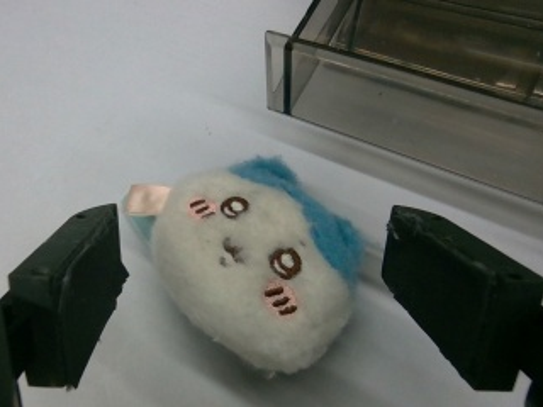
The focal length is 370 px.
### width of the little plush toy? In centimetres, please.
Just about 6.3 cm.

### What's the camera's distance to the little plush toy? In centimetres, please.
About 9.4 cm from the camera.

